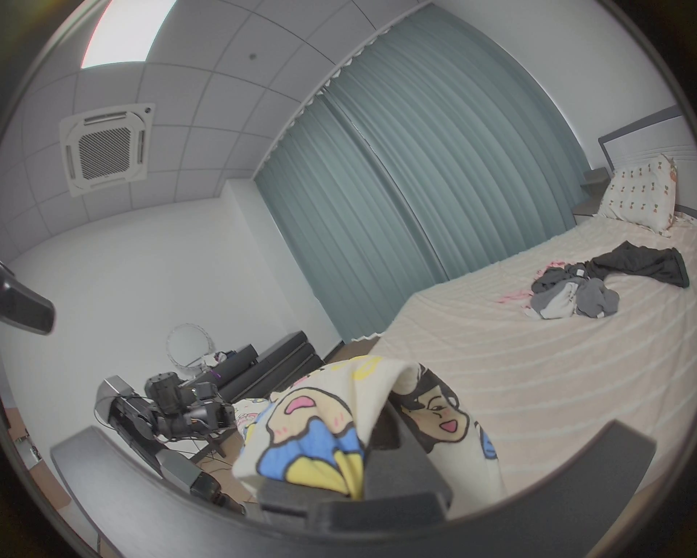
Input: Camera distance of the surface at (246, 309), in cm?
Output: 217.7 cm.
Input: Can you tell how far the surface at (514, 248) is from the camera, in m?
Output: 1.249 m.
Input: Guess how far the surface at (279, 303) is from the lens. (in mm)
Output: 2356 mm.
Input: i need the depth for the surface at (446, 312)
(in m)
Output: 0.983 m.
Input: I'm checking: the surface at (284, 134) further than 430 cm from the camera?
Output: No.
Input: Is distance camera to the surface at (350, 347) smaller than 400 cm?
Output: Yes.
